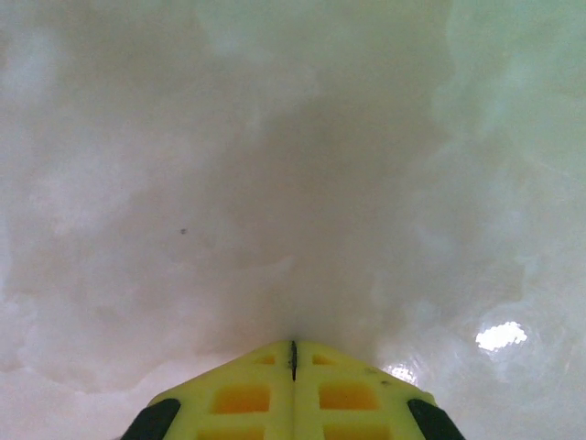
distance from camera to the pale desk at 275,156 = 3.3 in
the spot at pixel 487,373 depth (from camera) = 3.6 in
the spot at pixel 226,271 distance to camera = 3.6 in
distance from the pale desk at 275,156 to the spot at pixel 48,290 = 2.8 in
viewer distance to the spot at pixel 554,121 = 3.1 in
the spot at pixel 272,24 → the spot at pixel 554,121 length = 2.6 in
